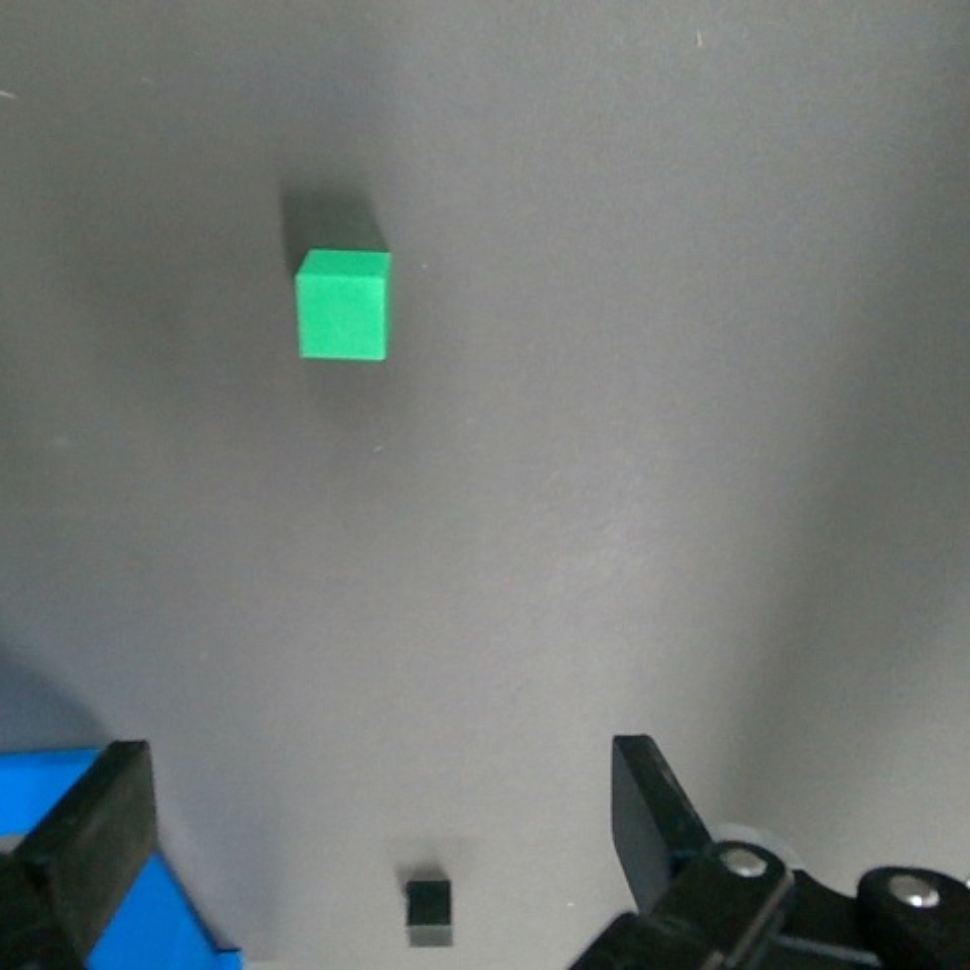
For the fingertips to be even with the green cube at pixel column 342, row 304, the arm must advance 16.3 cm.
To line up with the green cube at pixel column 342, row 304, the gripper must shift left.
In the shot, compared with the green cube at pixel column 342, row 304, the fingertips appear lower.
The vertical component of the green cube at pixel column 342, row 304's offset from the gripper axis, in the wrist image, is 12.5 cm up.
